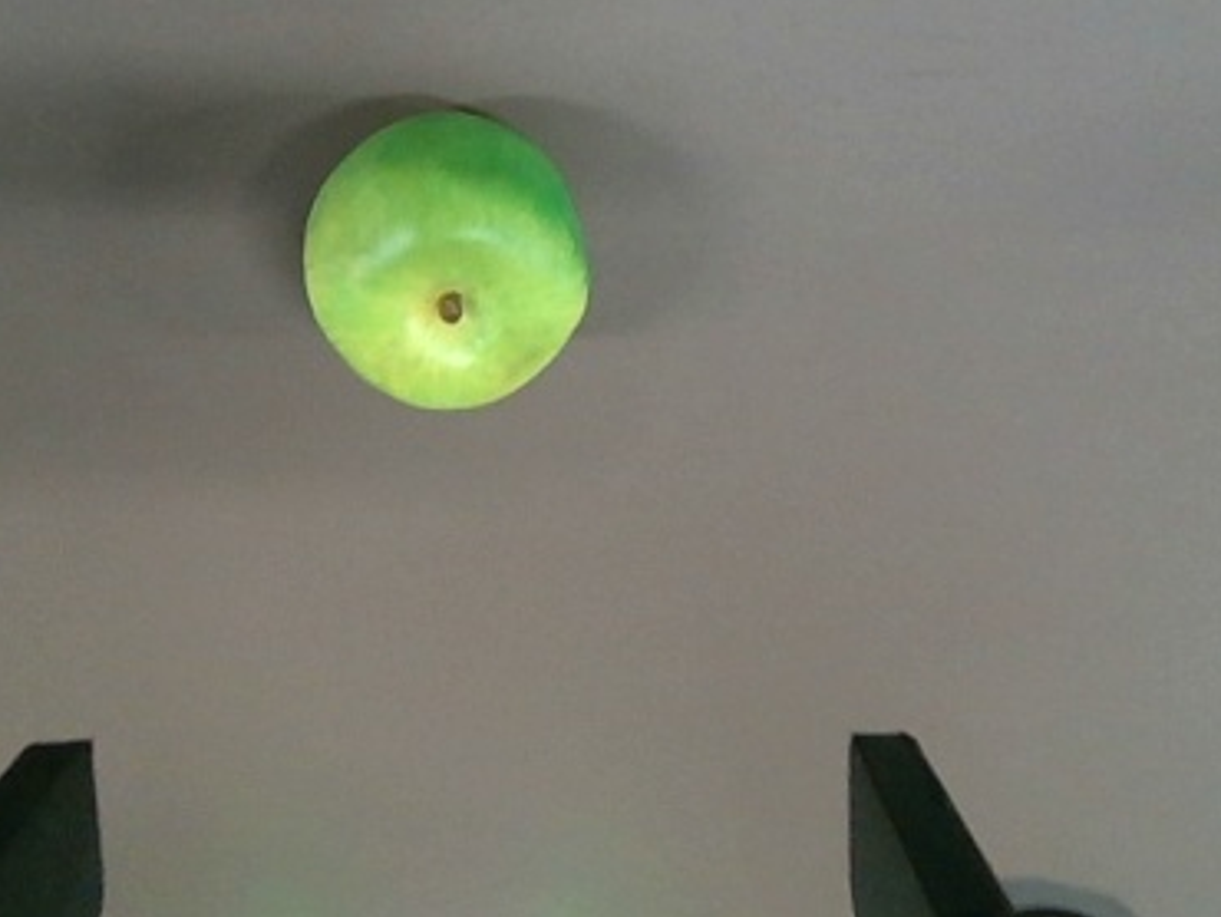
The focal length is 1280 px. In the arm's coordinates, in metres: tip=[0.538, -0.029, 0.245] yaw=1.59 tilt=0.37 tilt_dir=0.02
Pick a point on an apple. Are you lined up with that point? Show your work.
Apple: at (443, 255)
Where the gripper would land: (506, 156)
Offset right in the image ≈ -0.016 m
Offset up in the image ≈ -0.019 m
Image right, in the arm's axes = (cos(yaw), sin(yaw)) = (cos(1.59), sin(1.59)) = (-0.019, 1.000)
Image up, in the arm's axes = (-sin(yaw), cos(yaw)) = (-1.000, -0.019)
Move = offset right * image right + offset up * image up = -0.016 * (-0.019, 1.000) + (-0.019) * (-1.000, -0.019) = (0.019, -0.016) m
New position = tip + move = (0.538, -0.029) + (0.019, -0.016) = (0.557, -0.045) m
Distance to move = sqrt(0.019^2 + (-0.016)^2) = 0.025 m
Lined up (within 0.02 m)? 0.025 >= 0.02, so no
